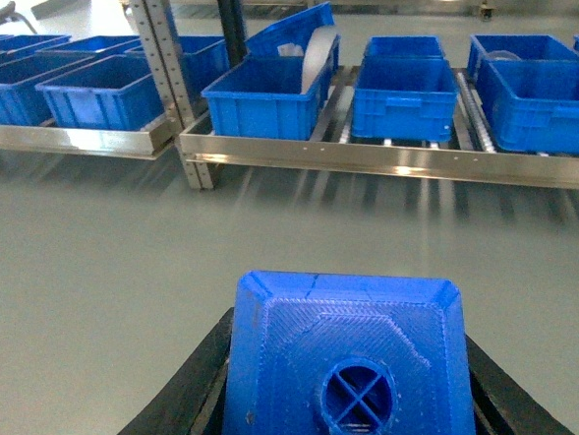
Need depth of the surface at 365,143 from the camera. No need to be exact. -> 140 centimeters, roughly.
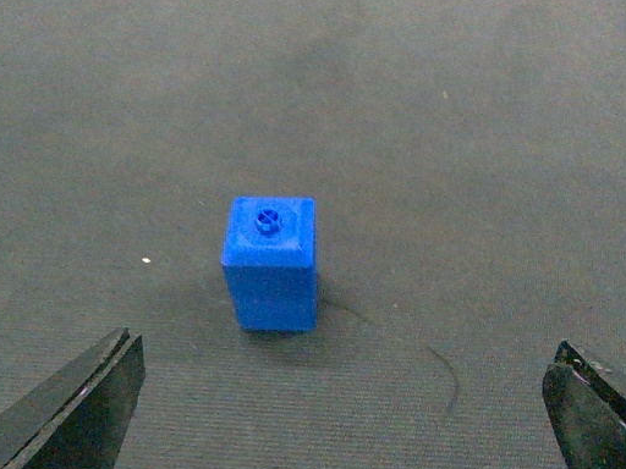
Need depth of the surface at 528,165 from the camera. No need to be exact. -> 39 centimeters, roughly.
